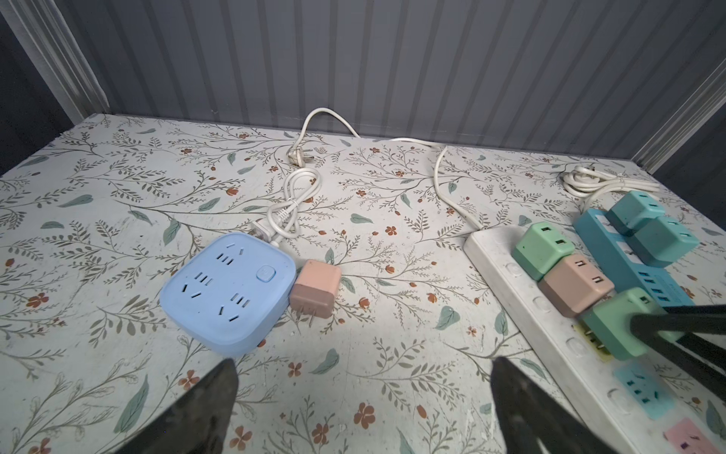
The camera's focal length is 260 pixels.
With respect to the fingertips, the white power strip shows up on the right side of the frame.
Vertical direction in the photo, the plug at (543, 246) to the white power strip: down.
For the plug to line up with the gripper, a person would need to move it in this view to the left.
